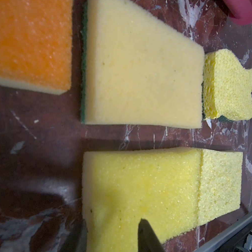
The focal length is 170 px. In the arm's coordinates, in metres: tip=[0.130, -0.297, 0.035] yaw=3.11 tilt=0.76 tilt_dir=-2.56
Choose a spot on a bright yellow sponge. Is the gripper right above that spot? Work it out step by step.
Bright yellow sponge: at (139, 190)
Spot straight below the gripper: (105, 223)
Offset right in the picture ≈ 0.030 m
Offset up in the picture ≈ 0.012 m
Picture right, in the arm's axes = (cos(yaw), sin(yaw)) = (cos(3.11), sin(3.11)) = (-1.000, 0.032)
Picture up, in the arm's axes = (-sin(yaw), cos(yaw)) = (-0.032, -1.000)
Move = offset right × picture right + offset up × picture up = 0.030 × (-1.000, 0.032) + 0.012 × (-0.032, -1.000) = (-0.030, -0.011) m
Target = tip + move = (0.130, -0.297) + (-0.030, -0.011) = (0.100, -0.308) m
Length of the move = √((-0.030)² + (-0.011)²) = 0.032 m
Lined up (within 0.02 m)? 0.032 ≥ 0.02, so no
